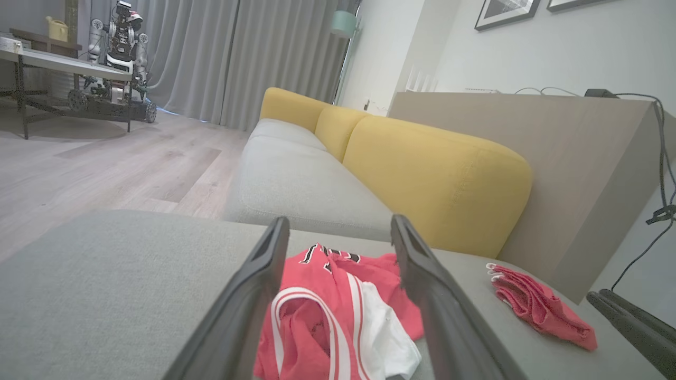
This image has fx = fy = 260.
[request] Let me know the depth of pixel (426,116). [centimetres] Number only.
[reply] 147
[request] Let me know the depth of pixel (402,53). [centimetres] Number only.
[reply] 184
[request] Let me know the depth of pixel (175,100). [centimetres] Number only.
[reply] 322
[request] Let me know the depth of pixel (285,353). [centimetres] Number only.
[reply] 22
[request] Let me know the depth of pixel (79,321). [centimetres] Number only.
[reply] 24
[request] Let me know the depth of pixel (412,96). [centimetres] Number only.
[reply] 166
